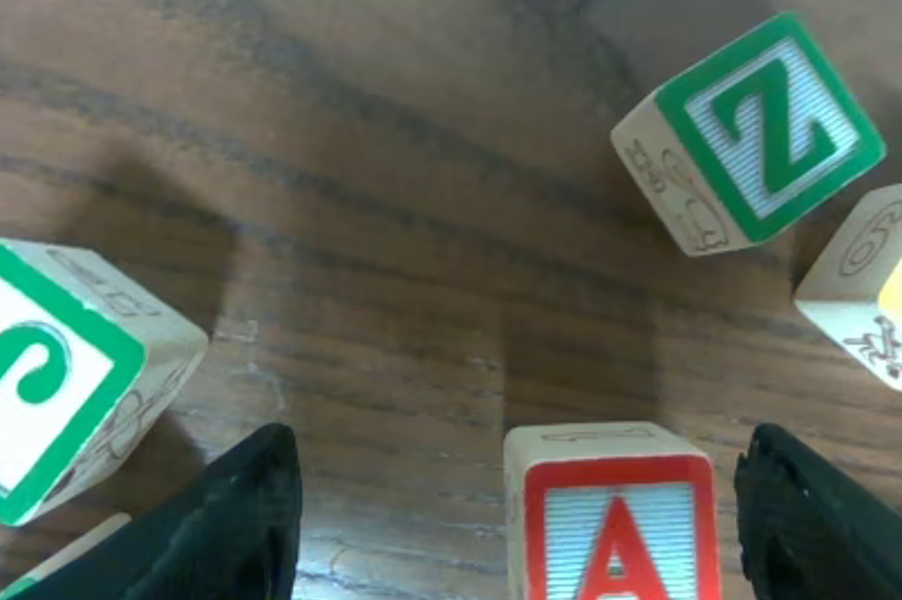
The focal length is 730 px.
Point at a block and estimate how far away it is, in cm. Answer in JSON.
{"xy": [748, 139], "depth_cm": 11.8}
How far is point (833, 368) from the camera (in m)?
0.146
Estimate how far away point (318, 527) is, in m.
0.132
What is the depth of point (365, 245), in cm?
13.9
